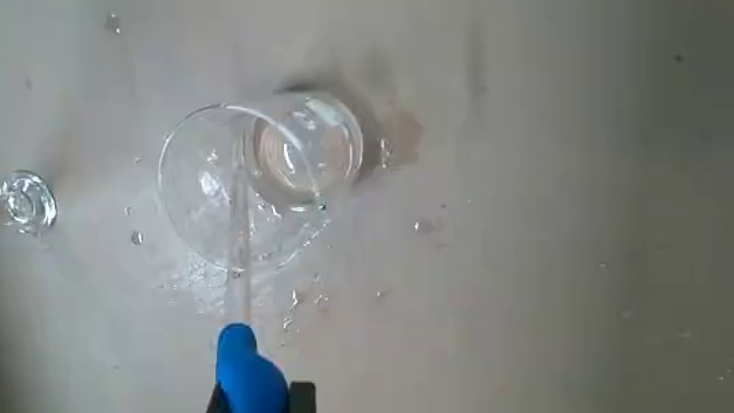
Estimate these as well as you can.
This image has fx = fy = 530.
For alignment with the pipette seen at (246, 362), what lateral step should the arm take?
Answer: 0.5 centimeters to the left.
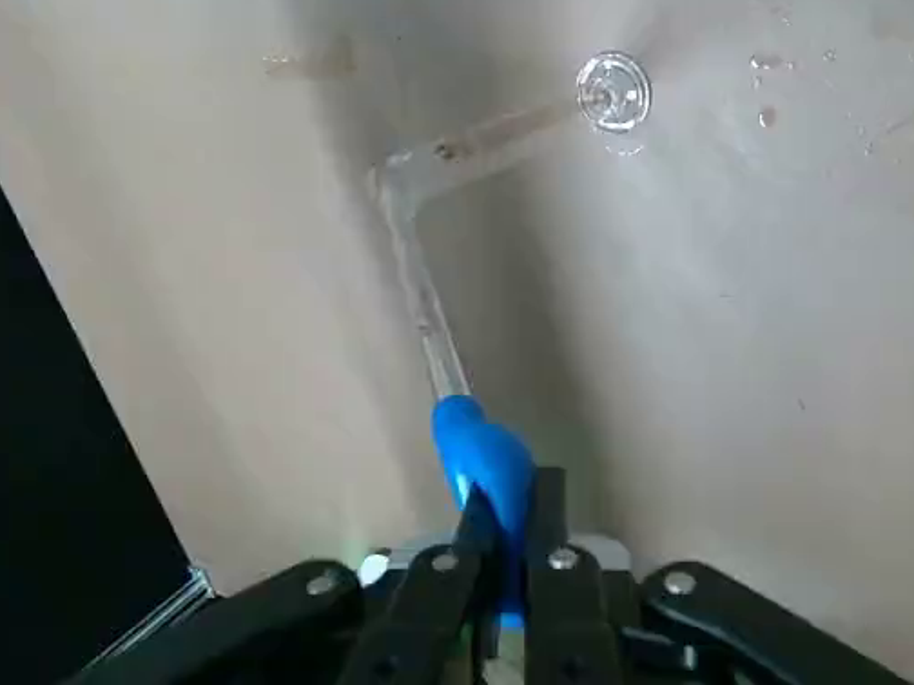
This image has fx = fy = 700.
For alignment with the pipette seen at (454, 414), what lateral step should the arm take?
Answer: 1.5 centimeters to the left.
